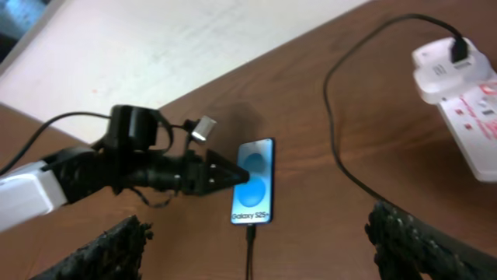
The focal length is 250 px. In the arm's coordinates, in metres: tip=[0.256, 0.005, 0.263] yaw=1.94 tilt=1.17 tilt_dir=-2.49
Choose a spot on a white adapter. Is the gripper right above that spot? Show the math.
White adapter: pixel (456, 85)
Spot straight below the gripper: below the image
Offset right in the image ≈ 0.151 m
Offset up in the image ≈ 0.200 m
Image right, in the arm's axes = (cos(yaw), sin(yaw)) = (cos(1.94), sin(1.94)) = (-0.361, 0.933)
Image up, in the arm's axes = (-sin(yaw), cos(yaw)) = (-0.933, -0.361)
Move = offset right × image right + offset up × image up = 0.151 × (-0.361, 0.933) + 0.200 × (-0.933, -0.361) = (-0.241, 0.069) m
New position = tip + move = (0.256, 0.005) + (-0.241, 0.069) = (0.015, 0.074) m
Length of the move = √((-0.241)² + 0.069²) = 0.251 m
Lined up (within 0.02 m)? 0.251 ≥ 0.02, so no
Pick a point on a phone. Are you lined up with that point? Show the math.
Phone: pixel (252, 193)
Spot straight below the gripper: below the image
Offset right in the image ≈ -0.158 m
Offset up in the image ≈ 0.162 m
Image right, in the arm's axes = (cos(yaw), sin(yaw)) = (cos(1.94), sin(1.94)) = (-0.361, 0.933)
Image up, in the arm's axes = (-sin(yaw), cos(yaw)) = (-0.933, -0.361)
Move = offset right × image right + offset up × image up = -0.158 × (-0.361, 0.933) + 0.162 × (-0.933, -0.361) = (-0.094, -0.206) m
New position = tip + move = (0.256, 0.005) + (-0.094, -0.206) = (0.162, -0.201) m
Length of the move = √((-0.094)² + (-0.206)²) = 0.226 m
Lined up (within 0.02 m)? 0.226 ≥ 0.02, so no
